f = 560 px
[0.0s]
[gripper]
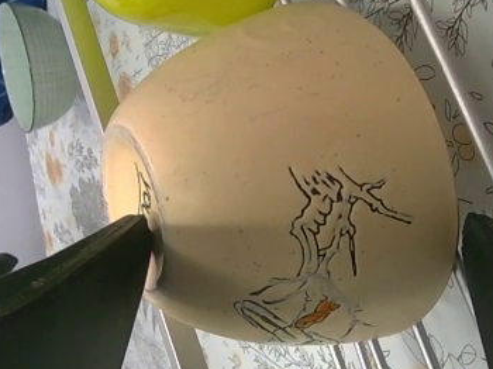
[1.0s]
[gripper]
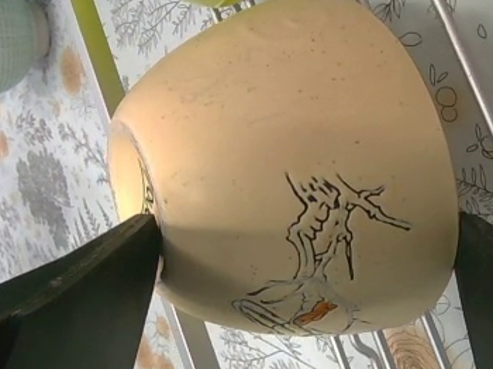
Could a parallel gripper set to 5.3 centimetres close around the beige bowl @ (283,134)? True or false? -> false
